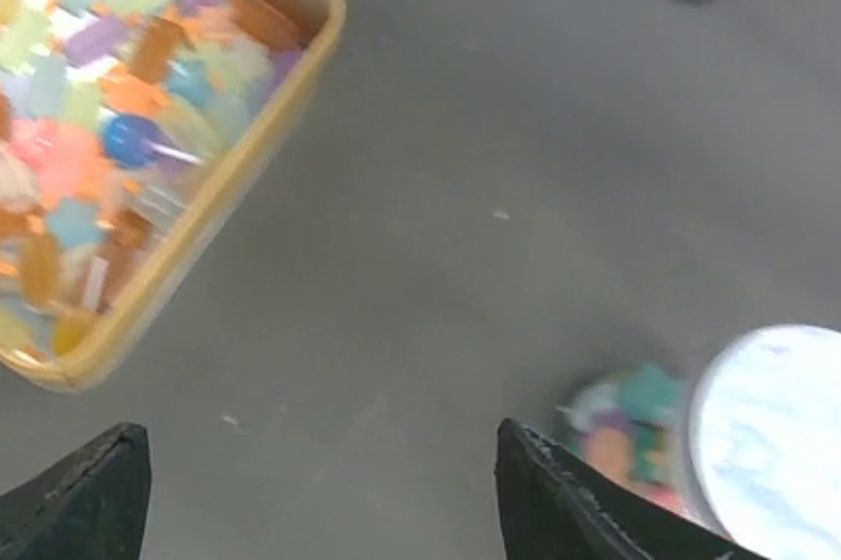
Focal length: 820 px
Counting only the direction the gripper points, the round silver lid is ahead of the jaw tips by 48 millimeters.
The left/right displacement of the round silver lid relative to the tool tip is 155 millimeters to the right.
